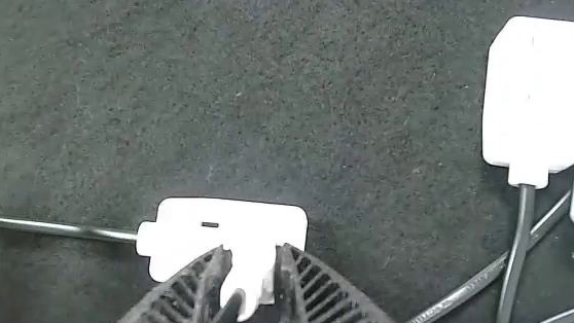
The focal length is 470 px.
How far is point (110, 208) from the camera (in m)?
0.173
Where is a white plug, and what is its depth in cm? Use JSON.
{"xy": [191, 226], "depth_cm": 14.3}
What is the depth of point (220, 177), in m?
0.172
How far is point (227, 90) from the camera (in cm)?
17.9
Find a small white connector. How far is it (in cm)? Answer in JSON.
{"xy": [541, 59], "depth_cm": 15.1}
